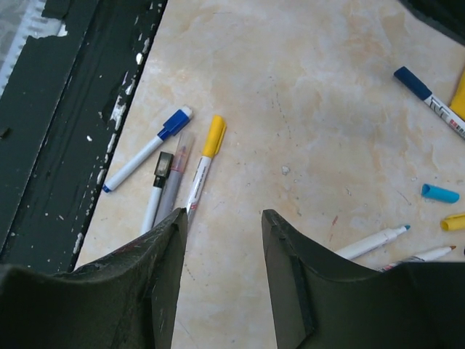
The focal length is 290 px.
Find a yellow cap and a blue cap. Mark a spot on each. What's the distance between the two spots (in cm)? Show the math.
Yellow cap: at (219, 125), depth ≈ 27.2 cm
Blue cap: at (179, 119), depth ≈ 27.0 cm
Gap across the image ≈ 3.7 cm
Depth gap = 27.2 - 27.0 = 0.2 cm
Total distance = sqrt(gap across the image^2 + depth gap^2) = sqrt(3.7^2 + 0.2^2) = 3.7 cm
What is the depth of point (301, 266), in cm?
7.9
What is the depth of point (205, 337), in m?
0.253
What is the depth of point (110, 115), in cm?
27.8
